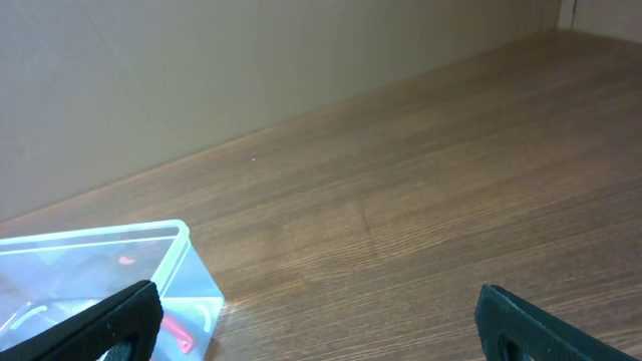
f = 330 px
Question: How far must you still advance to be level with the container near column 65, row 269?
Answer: About 19.7 cm.

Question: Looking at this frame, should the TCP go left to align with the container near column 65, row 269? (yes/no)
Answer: Yes.

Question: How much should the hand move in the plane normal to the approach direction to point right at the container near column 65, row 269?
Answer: Left: 26.9 cm, down: 15.7 cm.

